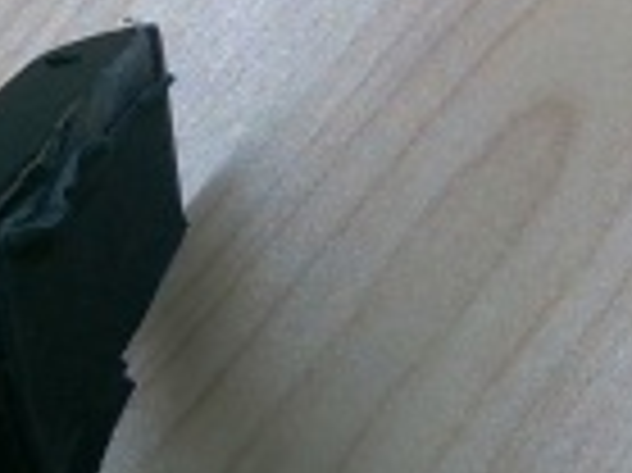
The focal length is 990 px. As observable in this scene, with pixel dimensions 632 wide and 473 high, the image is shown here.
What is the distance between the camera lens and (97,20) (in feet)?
0.379

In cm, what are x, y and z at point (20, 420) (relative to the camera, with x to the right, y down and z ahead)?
(-1.9, 1.2, 7.2)

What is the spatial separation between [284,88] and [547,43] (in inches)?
1.18

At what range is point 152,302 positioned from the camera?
0.320 feet

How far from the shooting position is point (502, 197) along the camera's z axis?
0.102m

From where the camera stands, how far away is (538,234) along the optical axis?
0.101m

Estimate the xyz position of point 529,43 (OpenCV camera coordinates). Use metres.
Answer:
(0.024, -0.022, 0.108)

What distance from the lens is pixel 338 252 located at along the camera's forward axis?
0.103 metres

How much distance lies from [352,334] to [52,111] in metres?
0.037

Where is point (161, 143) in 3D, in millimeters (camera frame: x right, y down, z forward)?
(-14, -9, 92)

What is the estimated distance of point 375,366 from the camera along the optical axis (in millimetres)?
99

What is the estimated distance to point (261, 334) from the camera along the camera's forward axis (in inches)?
3.99

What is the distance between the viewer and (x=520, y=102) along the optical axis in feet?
0.346

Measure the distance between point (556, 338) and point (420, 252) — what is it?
0.016m

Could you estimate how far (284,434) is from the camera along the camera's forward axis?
0.322 feet

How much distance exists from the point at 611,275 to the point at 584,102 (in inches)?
0.77

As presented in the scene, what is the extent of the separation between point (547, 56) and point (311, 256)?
0.112ft
